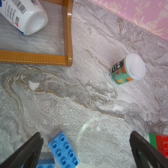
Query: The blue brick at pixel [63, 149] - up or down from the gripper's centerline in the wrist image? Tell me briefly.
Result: In the picture, down.
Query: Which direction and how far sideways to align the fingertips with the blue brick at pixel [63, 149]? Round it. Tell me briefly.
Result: Roughly 4 cm left.
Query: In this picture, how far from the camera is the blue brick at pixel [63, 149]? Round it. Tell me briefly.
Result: Close to 18 cm.
